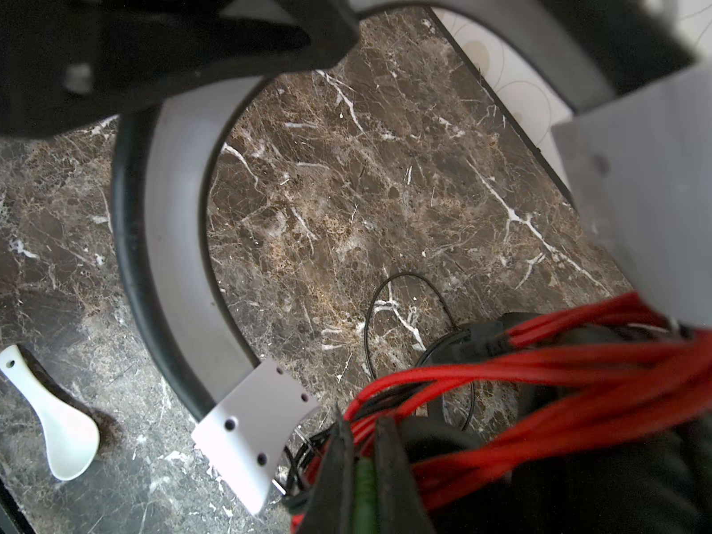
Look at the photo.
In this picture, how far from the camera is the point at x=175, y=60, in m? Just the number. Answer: 0.07
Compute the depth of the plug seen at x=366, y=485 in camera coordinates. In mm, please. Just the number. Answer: 71
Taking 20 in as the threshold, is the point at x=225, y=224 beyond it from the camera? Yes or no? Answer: no
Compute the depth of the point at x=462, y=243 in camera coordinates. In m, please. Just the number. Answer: 0.40
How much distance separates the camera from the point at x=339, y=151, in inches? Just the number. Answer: 16
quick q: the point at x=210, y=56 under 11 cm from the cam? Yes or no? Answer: yes
